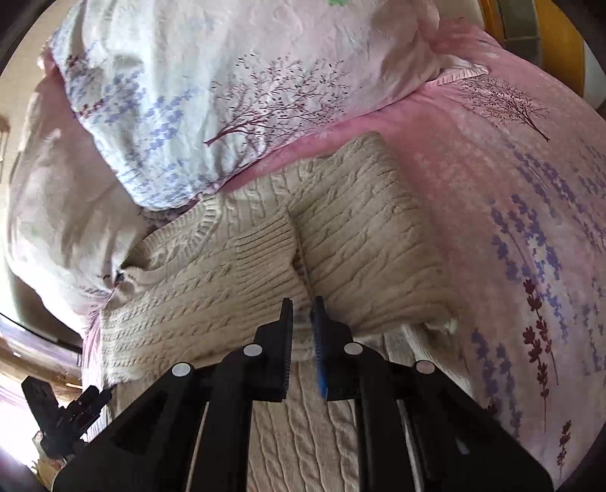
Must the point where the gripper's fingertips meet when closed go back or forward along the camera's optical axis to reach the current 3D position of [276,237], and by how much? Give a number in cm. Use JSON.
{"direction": "forward", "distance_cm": 4.0}

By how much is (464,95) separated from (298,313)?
0.26m

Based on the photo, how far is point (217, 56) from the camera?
0.443 ft

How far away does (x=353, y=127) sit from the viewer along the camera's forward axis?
20.9 centimetres

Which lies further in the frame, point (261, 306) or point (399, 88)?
point (399, 88)

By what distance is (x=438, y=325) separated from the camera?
0.286 feet

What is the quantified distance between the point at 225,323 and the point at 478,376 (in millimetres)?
170

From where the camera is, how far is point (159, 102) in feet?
0.51

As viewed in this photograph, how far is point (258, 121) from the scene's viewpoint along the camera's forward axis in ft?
0.62

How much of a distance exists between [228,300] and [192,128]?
0.16 m

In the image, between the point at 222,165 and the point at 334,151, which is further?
the point at 222,165

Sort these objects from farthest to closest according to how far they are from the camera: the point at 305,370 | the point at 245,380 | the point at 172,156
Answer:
the point at 172,156 > the point at 305,370 > the point at 245,380

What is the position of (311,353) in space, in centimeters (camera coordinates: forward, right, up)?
(12.8, 0.5, -6.4)

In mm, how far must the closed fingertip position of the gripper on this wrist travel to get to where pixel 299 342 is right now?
21

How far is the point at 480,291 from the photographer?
0.10m

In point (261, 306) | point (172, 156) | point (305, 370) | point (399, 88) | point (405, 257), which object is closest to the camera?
point (405, 257)

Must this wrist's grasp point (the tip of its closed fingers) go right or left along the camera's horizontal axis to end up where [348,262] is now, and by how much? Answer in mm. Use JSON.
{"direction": "right", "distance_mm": 25}

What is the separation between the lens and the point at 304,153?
0.23 meters

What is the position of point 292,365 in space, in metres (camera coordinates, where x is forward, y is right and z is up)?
(0.133, -0.006, -0.075)

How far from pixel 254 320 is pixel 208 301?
0.180 feet

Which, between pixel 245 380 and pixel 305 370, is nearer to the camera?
pixel 245 380

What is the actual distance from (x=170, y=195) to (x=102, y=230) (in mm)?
134

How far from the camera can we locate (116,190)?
24.3 cm

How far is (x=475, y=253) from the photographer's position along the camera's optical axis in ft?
0.37

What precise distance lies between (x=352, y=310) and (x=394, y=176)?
0.09 meters

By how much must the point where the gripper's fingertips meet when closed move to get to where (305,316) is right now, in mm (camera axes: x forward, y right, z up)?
(3, 1, -5)

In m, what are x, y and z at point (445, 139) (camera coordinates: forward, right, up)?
(0.154, 0.120, 0.089)
